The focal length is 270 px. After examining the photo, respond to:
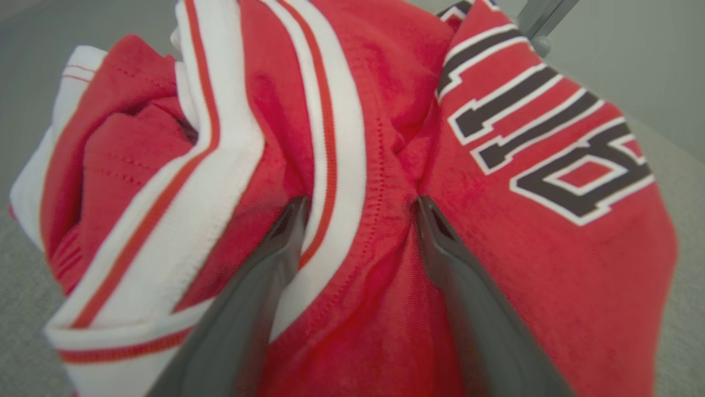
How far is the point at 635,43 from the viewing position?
359 mm

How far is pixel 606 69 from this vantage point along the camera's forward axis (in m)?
0.403

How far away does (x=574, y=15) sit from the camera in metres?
0.375

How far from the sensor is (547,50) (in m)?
0.423

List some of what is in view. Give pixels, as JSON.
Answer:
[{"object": "garment", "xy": [386, 138]}]
